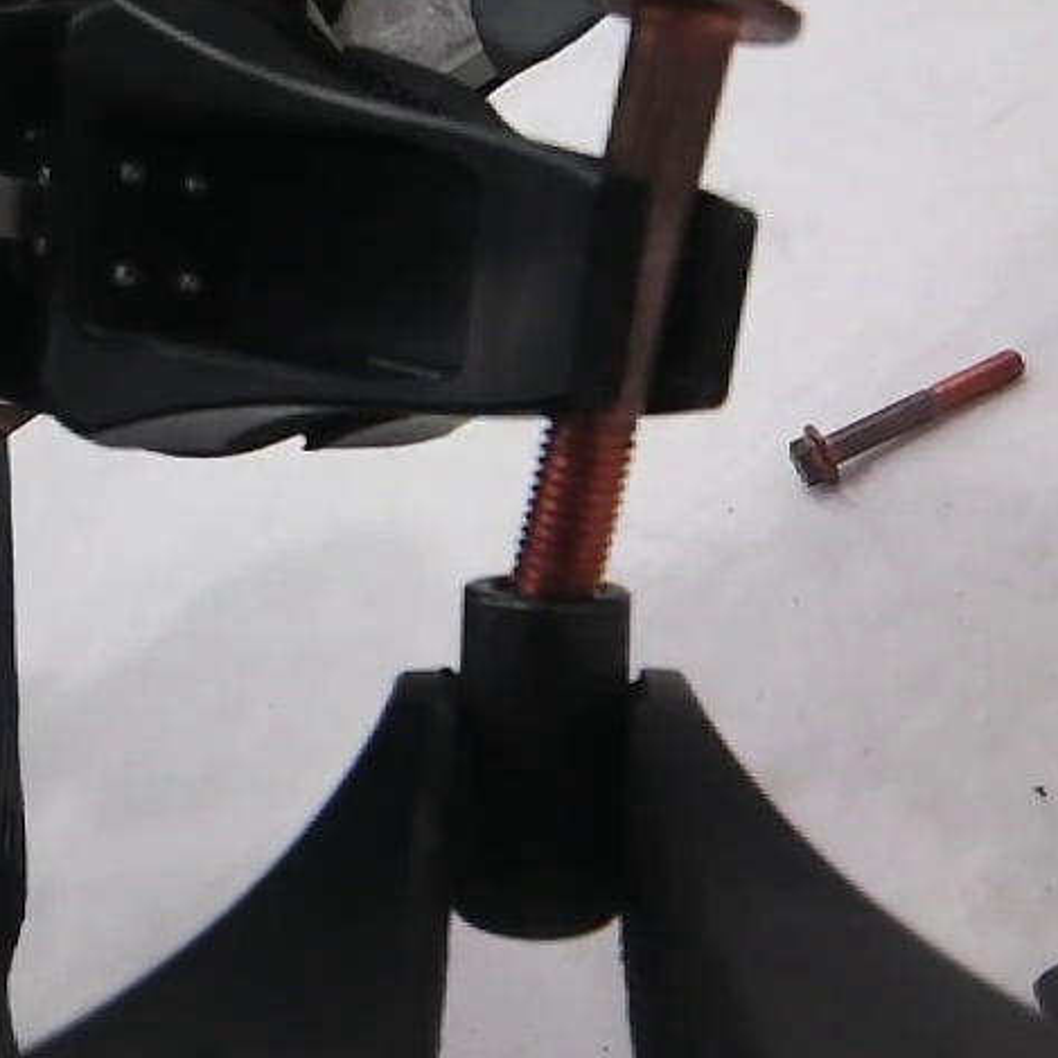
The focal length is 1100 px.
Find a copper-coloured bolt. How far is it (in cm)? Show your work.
Pixel: (820, 454)
Edge pixels: (796, 469), (1006, 349)
Span in the image = √((1006 - 796)² + (469 - 349)²) = 242 px
Physical span ≈ 7.4 cm
Distance from the camera = focal length · physical span / span in the image = 1100 · 7.4 / 242 = 33.6 cm
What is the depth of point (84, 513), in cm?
56.2
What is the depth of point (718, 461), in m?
0.38
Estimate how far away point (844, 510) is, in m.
0.34
